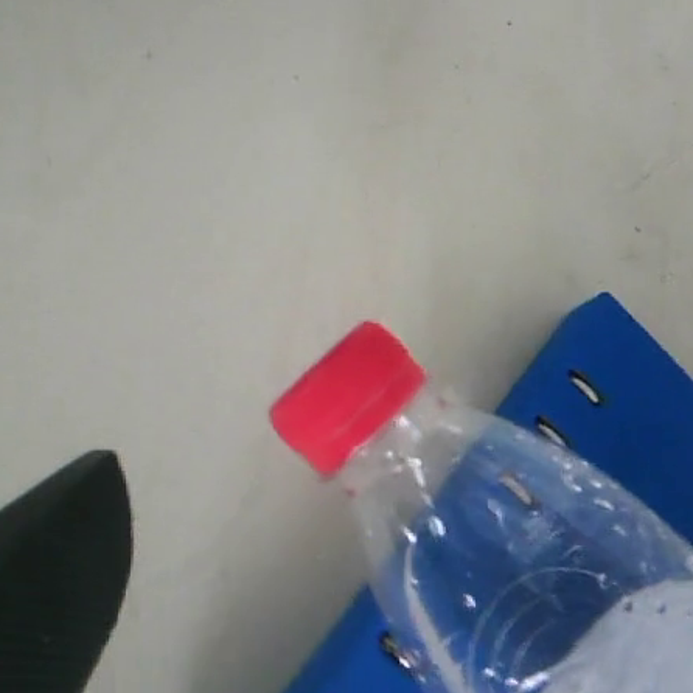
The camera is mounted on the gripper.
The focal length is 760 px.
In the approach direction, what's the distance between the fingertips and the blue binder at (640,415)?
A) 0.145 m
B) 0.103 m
B
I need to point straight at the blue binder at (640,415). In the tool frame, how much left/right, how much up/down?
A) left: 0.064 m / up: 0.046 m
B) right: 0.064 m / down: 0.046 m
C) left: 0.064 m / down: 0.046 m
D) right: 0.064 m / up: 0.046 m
B
